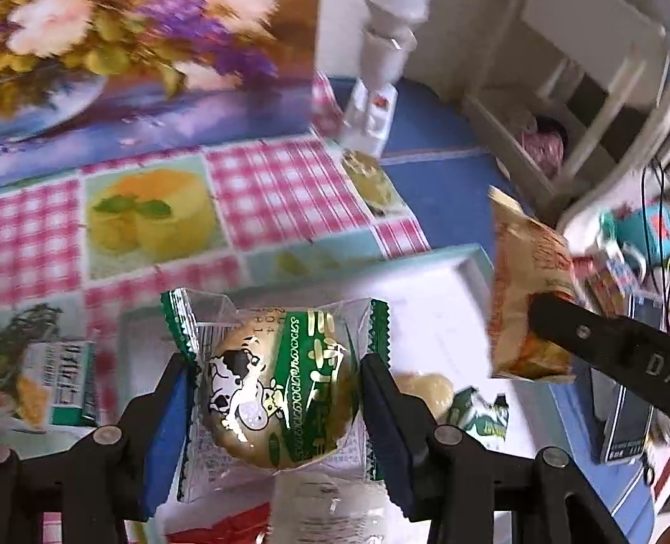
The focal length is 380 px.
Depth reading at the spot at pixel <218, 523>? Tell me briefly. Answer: 173 mm or so.
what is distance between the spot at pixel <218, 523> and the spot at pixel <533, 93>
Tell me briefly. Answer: About 838 mm.
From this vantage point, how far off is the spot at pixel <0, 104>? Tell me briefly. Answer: 213 mm from the camera.
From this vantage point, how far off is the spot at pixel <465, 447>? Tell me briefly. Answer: Maybe 76 mm.
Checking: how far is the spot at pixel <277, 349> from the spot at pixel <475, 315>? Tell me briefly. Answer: It's about 250 mm.
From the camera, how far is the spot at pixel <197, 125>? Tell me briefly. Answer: It's 326 mm away.
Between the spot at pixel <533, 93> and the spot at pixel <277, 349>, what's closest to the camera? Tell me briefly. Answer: Should be the spot at pixel <277, 349>.
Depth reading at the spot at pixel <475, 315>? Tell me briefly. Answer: Close to 317 mm.
